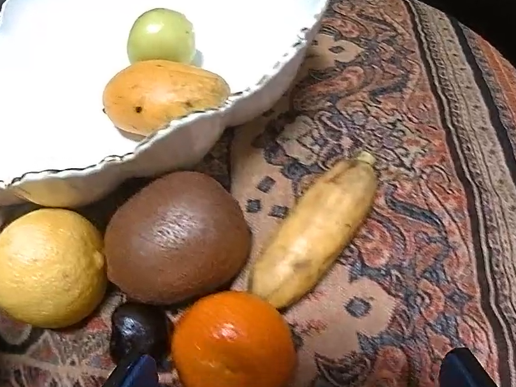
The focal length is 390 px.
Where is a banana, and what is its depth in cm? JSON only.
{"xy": [332, 210], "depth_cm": 17.1}
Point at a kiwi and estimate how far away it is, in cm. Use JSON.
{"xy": [176, 242], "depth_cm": 14.4}
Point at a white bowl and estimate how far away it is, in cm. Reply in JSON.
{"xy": [21, 127], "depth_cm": 22.2}
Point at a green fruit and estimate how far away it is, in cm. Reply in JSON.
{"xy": [162, 35], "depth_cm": 21.0}
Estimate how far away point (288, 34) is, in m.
0.211
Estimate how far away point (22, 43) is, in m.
0.237
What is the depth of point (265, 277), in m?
0.158
